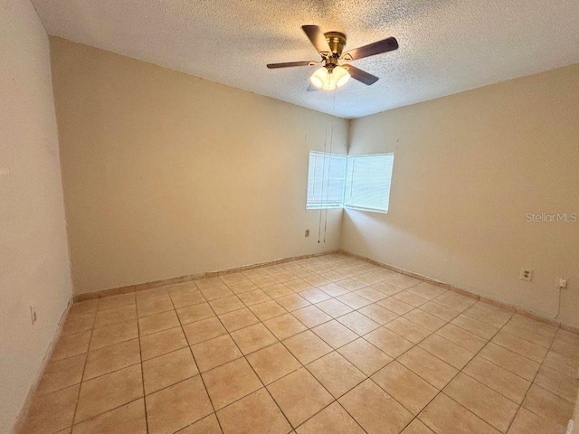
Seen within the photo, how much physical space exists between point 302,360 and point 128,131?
107 inches

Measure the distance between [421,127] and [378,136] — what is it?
674 millimetres

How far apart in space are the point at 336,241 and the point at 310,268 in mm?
1142

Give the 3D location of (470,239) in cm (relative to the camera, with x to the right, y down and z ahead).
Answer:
(221, 27, 282)

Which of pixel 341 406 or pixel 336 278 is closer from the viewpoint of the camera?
pixel 341 406

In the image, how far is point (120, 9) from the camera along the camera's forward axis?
166cm

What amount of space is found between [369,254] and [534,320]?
2035 millimetres

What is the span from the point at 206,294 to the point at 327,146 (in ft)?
9.80

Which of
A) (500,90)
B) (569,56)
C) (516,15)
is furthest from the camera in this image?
(500,90)

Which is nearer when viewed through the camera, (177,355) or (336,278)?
(177,355)

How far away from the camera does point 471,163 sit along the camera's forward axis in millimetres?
2766

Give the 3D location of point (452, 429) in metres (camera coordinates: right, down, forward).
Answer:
(0.90, 1.17, 1.27)

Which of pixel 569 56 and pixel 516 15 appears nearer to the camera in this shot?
pixel 516 15

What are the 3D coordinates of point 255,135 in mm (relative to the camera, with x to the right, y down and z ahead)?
(-474, -1143, 3229)

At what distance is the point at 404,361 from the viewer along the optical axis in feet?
5.78

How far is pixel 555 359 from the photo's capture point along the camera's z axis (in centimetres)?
185

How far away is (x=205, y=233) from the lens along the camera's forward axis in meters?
3.04

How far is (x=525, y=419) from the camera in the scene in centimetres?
135

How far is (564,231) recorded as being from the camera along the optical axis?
7.28 feet

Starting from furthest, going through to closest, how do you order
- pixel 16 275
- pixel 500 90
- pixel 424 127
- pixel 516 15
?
pixel 424 127 → pixel 500 90 → pixel 516 15 → pixel 16 275

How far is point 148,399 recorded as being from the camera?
1.37 m

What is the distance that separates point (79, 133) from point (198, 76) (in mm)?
1360

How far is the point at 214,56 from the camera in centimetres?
224
